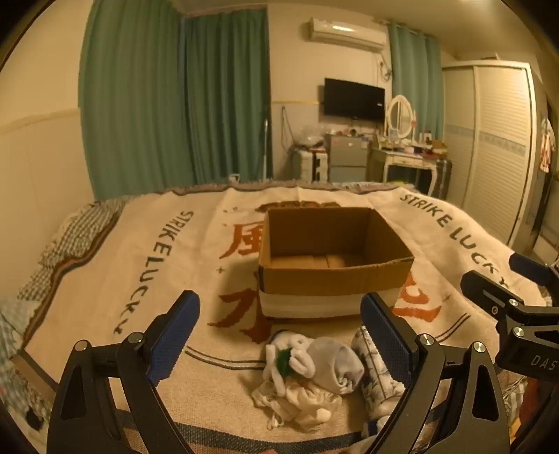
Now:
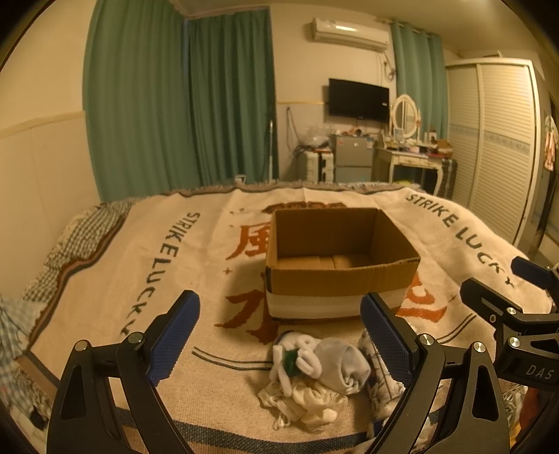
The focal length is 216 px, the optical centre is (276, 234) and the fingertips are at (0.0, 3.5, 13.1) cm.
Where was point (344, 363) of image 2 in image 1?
[338, 362]
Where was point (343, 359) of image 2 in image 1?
[337, 358]
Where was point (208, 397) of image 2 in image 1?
[201, 397]
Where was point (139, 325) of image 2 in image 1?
[133, 324]
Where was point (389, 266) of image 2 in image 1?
[383, 266]
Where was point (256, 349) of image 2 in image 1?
[250, 349]
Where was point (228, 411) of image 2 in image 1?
[222, 411]
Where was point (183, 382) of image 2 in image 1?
[177, 382]
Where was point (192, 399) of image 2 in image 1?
[186, 399]
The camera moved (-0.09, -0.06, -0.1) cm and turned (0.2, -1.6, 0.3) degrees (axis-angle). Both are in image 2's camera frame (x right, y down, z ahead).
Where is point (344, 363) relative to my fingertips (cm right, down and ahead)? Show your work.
Match in image 1: (338, 362)
Lens distortion: too large to triangulate
Estimated depth ≈ 18.7 cm
Right of the camera ≈ 7.0 cm
Down from the camera ≈ 13.3 cm
From the fingertips = (right, down, depth) − fingertips = (7.0, 13.3, 18.7) − (0.0, 3.5, 13.1) = (7.0, 9.8, 5.6) cm
Would the fingertips close on that exact spot? no
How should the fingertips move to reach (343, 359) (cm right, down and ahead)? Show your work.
Match in image 1: (337, 358)
Lens distortion: too large to triangulate
Estimated depth ≈ 18.9 cm
Right of the camera ≈ 6.9 cm
Down from the camera ≈ 12.9 cm
From the fingertips = (right, down, depth) − fingertips = (6.9, 12.9, 18.9) − (0.0, 3.5, 13.1) = (6.9, 9.4, 5.8) cm
Would the fingertips close on that exact spot? no
